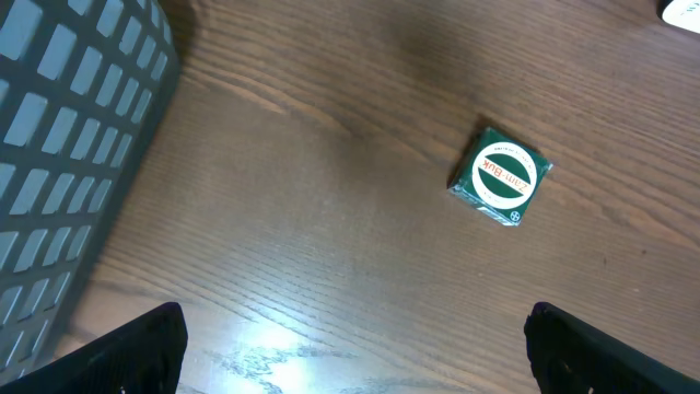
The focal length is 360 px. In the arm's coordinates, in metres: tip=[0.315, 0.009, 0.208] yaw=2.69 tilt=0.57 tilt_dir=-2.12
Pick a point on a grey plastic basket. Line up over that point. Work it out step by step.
Grey plastic basket: at (91, 67)
Going straight down, the gripper lands at: (335, 262)
Offset right in the image ≈ -0.142 m
Offset up in the image ≈ 0.116 m
Image right, in the arm's axes = (cos(yaw), sin(yaw)) = (cos(2.69), sin(2.69)) = (-0.900, 0.436)
Image up, in the arm's axes = (-sin(yaw), cos(yaw)) = (-0.436, -0.900)
Move = offset right × image right + offset up × image up = -0.142 × (-0.900, 0.436) + 0.116 × (-0.436, -0.900) = (0.077, -0.166) m
Target = tip + move = (0.315, 0.009) + (0.077, -0.166) = (0.392, -0.157) m
Length of the move = √(0.077² + (-0.166)²) = 0.183 m
Lined up before the move (within 0.02 m)? 0.183 ≥ 0.02, so no
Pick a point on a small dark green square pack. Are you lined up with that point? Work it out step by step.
Small dark green square pack: at (499, 176)
Going straight down, the gripper lands at: (335, 262)
Offset right in the image ≈ 0.136 m
Offset up in the image ≈ 0.074 m
Image right, in the arm's axes = (cos(yaw), sin(yaw)) = (cos(2.69), sin(2.69)) = (-0.900, 0.436)
Image up, in the arm's axes = (-sin(yaw), cos(yaw)) = (-0.436, -0.900)
Move = offset right × image right + offset up × image up = 0.136 × (-0.900, 0.436) + 0.074 × (-0.436, -0.900) = (-0.155, -0.007) m
Target = tip + move = (0.315, 0.009) + (-0.155, -0.007) = (0.160, 0.002) m
Length of the move = √((-0.155)² + (-0.007)²) = 0.155 m
Lined up (within 0.02 m)? 0.155 ≥ 0.02, so no
